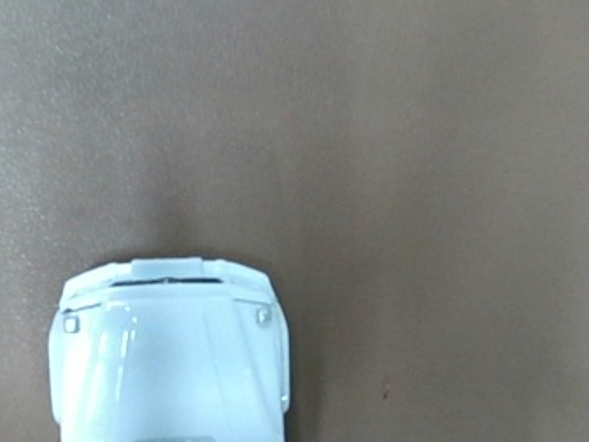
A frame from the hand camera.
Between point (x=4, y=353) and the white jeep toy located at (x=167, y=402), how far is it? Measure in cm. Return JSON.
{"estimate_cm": 5.0}
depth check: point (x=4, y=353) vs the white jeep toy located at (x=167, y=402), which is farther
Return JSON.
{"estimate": "point (x=4, y=353)"}
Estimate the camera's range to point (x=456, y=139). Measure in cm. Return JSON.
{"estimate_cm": 16.6}
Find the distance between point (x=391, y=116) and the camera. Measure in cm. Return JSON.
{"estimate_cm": 16.3}
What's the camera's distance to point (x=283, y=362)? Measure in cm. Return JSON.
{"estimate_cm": 14.3}
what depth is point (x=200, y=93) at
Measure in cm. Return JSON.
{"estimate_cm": 15.6}
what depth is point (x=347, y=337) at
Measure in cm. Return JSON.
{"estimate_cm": 16.4}
